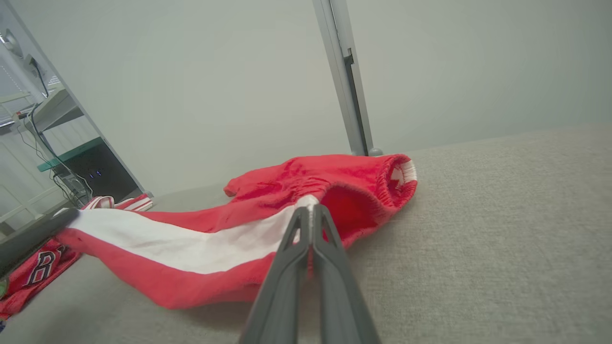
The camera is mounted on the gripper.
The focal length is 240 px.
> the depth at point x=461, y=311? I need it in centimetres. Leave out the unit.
13.9
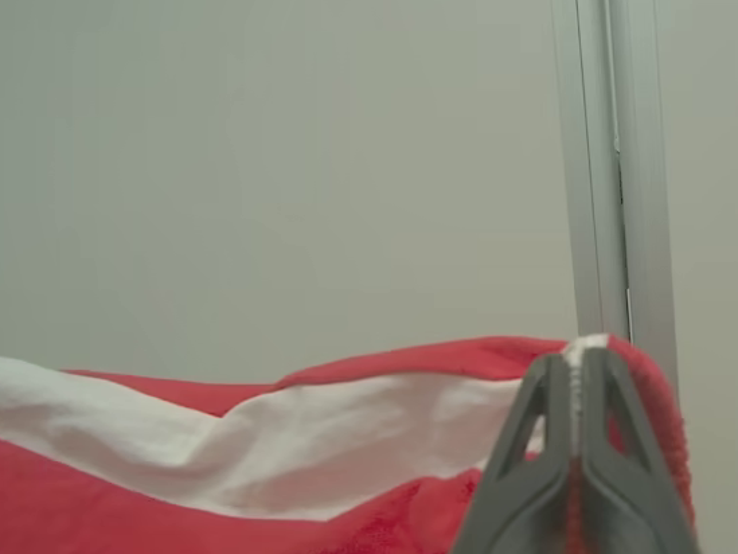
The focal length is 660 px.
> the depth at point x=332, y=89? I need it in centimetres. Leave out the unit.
58.3
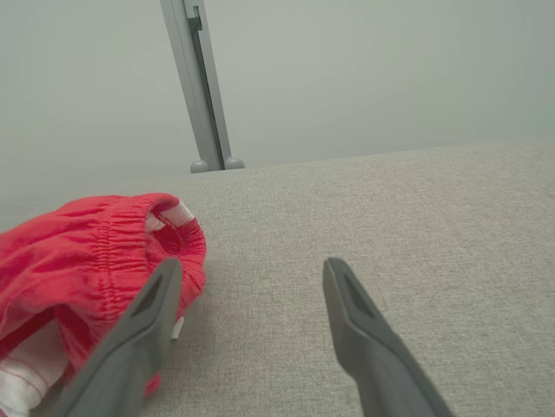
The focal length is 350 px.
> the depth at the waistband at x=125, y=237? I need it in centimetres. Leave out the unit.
14.7
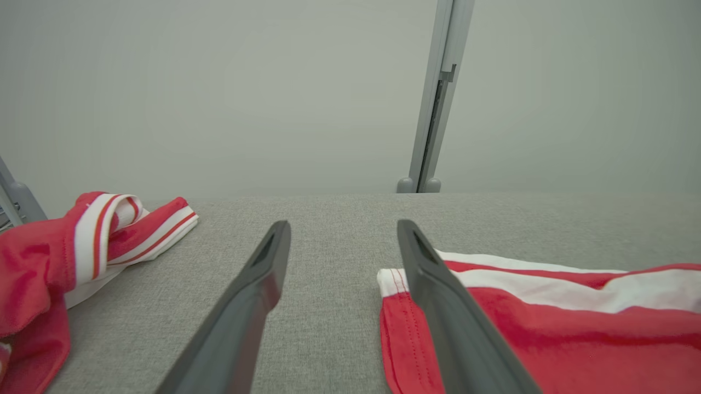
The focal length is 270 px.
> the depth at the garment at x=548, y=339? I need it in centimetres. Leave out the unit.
15.5
